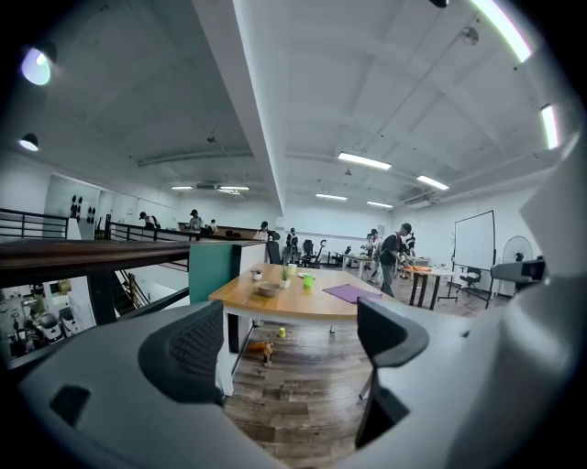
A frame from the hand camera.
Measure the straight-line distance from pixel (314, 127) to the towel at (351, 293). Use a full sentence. The distance separating pixel (314, 127) and the towel at (351, 293) is roughly 3.38 metres.
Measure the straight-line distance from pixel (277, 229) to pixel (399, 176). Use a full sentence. The distance separating pixel (277, 229) and pixel (399, 176) is roughly 4.84 metres.
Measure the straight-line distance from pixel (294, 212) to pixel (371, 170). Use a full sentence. The distance separating pixel (294, 212) and pixel (371, 170) is roughly 3.20 metres.
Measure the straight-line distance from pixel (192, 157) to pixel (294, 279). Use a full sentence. The distance separating pixel (192, 157) and pixel (294, 279) is roughly 4.91 metres.
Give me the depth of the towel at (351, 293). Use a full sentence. The estimated depth of the towel at (351, 293) from the camera is 0.78 metres.
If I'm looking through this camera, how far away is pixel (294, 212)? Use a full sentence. Pixel (294, 212) is at a depth of 5.63 metres.
